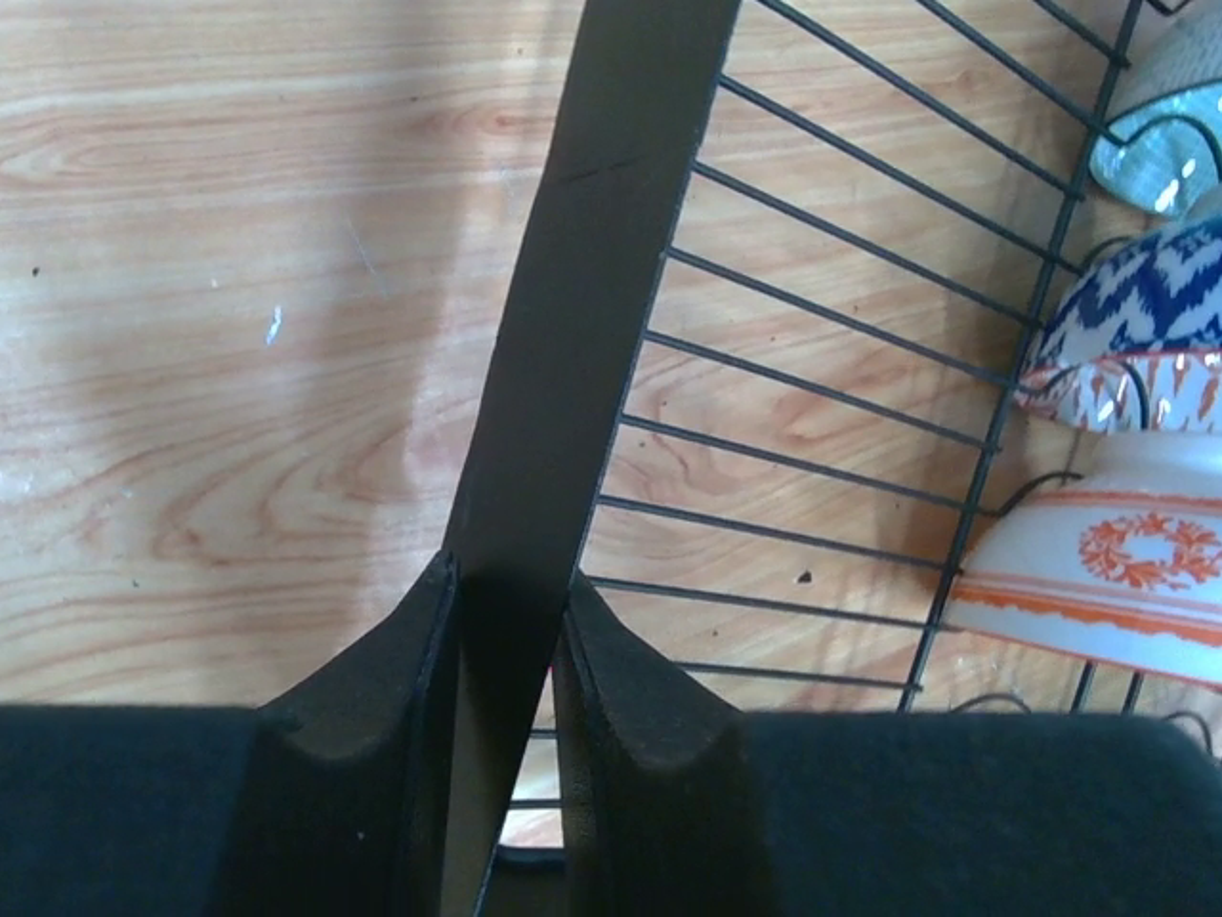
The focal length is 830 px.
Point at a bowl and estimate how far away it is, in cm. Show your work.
Position in the image: (1135, 572)
Opposite edges: (1123, 666), (1174, 434)
Size in pixels = sqrt((1174 - 1123)^2 + (666 - 434)^2) = 238 px
Real size: about 5.9 cm
Depth = focal length * real size / size in pixels = 830 * 5.9 / 238 = 20.6 cm
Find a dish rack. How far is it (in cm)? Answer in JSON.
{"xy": [892, 224], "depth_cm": 22.6}
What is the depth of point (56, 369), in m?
0.146
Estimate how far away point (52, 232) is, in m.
0.142
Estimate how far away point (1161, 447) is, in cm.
20.6
